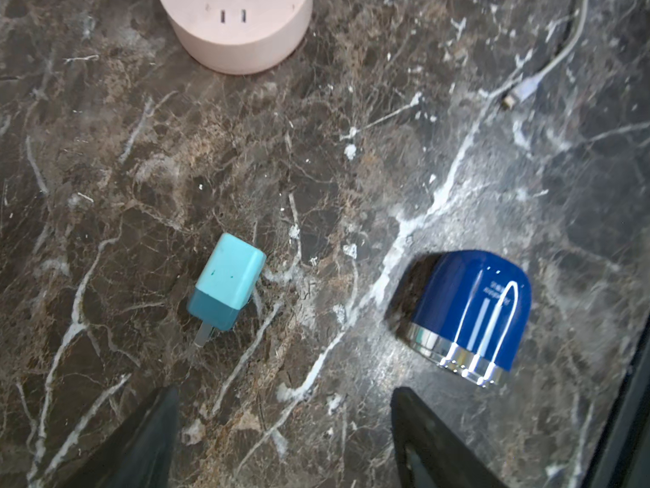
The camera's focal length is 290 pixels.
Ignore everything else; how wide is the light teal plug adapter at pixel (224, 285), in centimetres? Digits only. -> 2.7
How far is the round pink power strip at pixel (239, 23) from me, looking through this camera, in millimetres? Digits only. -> 174
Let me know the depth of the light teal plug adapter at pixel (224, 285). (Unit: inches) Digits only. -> 6.0
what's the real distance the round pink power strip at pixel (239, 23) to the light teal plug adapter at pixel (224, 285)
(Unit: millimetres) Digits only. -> 146
